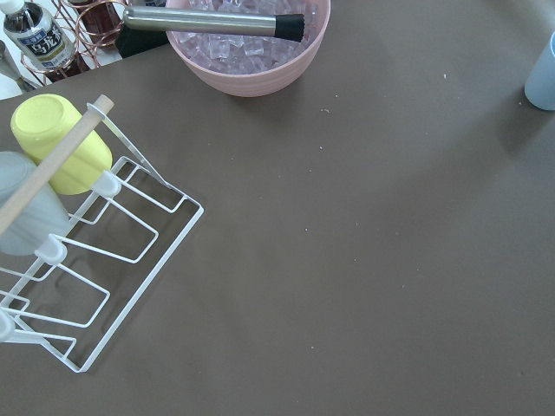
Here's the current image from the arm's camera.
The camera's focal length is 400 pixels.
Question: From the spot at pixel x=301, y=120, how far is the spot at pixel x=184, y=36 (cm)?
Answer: About 17.8 centimetres.

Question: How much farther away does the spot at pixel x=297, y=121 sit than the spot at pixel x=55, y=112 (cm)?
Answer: Roughly 16.5 centimetres farther from the camera.

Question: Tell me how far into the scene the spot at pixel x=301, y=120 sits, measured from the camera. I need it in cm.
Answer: It's about 53.1 centimetres away.

